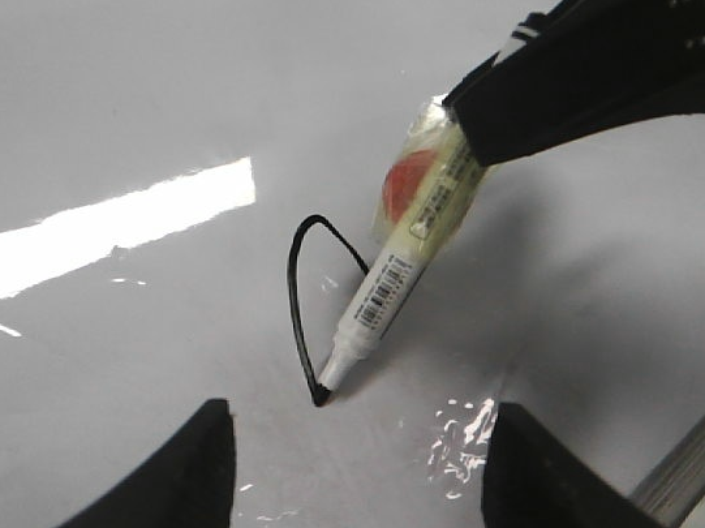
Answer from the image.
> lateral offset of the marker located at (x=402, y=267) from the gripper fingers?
Probably 1.4 cm right.
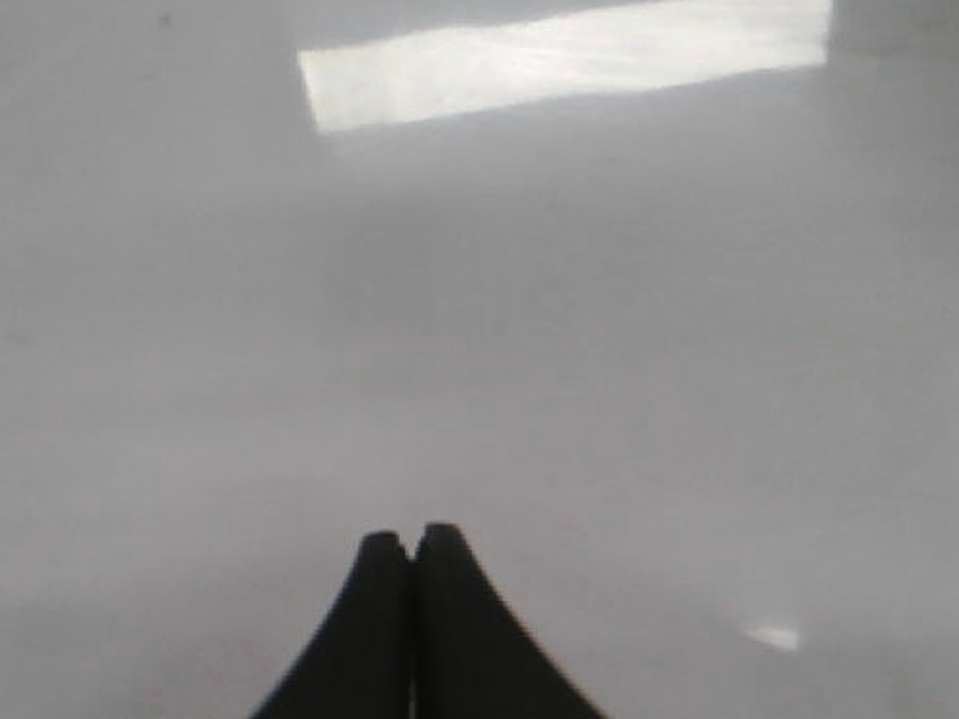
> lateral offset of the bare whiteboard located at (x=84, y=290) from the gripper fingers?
Probably 6.4 cm left.
